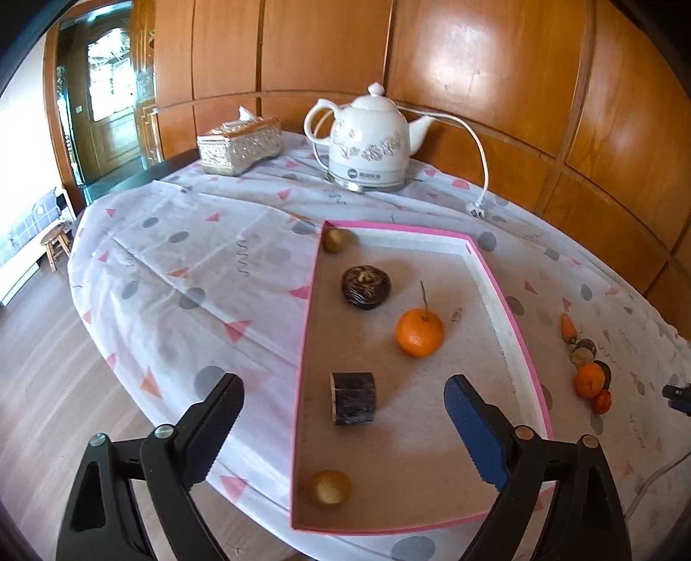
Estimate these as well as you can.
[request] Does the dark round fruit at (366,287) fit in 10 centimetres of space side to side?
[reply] Yep.
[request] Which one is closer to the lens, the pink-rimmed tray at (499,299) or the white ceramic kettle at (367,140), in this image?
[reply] The pink-rimmed tray.
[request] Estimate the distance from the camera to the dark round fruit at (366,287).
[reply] Roughly 23.8 centimetres.
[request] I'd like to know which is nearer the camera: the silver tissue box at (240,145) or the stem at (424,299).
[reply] The stem.
